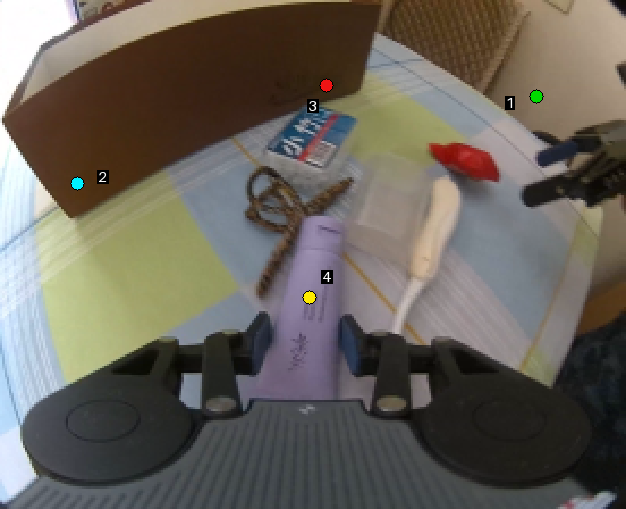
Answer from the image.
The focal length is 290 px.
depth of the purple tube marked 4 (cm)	15
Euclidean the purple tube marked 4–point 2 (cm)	20
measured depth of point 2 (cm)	17
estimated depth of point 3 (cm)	27
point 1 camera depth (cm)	61
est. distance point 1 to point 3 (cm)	85
